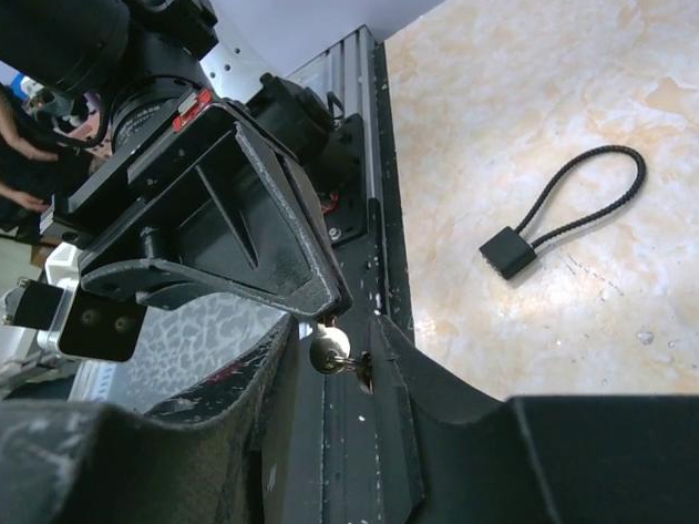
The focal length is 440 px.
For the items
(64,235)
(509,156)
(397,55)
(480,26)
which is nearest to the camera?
(64,235)

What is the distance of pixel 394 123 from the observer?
0.533 m

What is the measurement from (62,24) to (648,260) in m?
0.362

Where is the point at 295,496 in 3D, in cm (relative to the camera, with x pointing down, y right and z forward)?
(20.2, -4.7, 37.0)

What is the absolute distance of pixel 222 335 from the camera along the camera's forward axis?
1.750 ft

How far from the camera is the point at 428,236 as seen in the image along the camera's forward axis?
1.385 feet

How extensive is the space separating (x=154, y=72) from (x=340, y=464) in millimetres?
317

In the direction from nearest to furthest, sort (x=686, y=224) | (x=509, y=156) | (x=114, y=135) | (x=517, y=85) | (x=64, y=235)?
(x=64, y=235) < (x=114, y=135) < (x=686, y=224) < (x=509, y=156) < (x=517, y=85)

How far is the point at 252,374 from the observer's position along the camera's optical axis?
9.1cm

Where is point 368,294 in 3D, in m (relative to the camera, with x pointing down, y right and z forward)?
(0.032, 0.019, 0.431)

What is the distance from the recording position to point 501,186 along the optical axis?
0.397 meters

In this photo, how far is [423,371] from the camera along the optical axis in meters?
0.092

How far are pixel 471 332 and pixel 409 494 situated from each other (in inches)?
11.88

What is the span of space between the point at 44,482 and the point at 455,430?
34 mm

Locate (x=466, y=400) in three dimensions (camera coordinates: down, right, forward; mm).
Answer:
(24, 20, 75)

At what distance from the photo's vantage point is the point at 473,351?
1.124ft

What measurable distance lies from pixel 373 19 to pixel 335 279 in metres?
0.666

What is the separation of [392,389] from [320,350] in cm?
5.4

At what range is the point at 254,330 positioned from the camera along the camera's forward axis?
50.0cm

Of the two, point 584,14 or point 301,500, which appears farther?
point 584,14

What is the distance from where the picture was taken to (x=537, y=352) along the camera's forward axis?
0.313 m

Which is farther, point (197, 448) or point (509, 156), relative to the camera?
point (509, 156)

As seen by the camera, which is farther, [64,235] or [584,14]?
[584,14]
